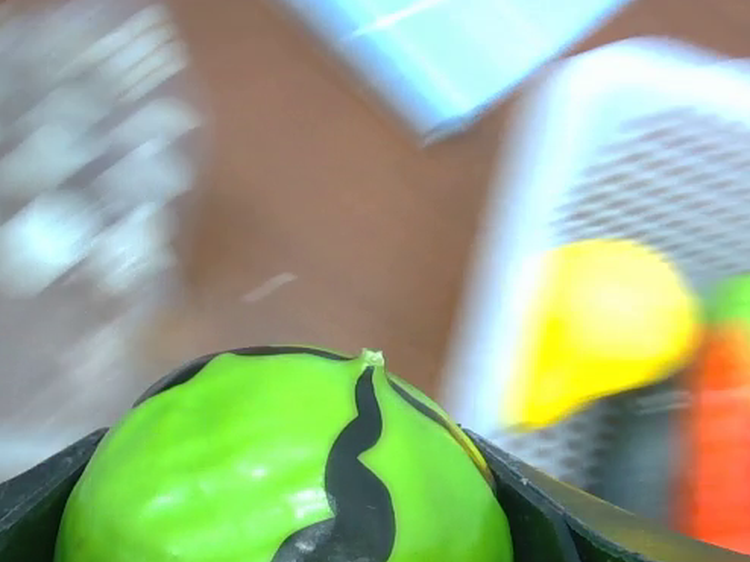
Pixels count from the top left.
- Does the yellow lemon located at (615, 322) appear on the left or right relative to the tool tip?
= right
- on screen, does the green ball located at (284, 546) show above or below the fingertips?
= below
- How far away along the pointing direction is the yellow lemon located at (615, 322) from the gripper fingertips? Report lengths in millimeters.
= 102
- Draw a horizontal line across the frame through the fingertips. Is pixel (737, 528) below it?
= yes
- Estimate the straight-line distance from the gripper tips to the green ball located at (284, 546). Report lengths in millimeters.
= 69
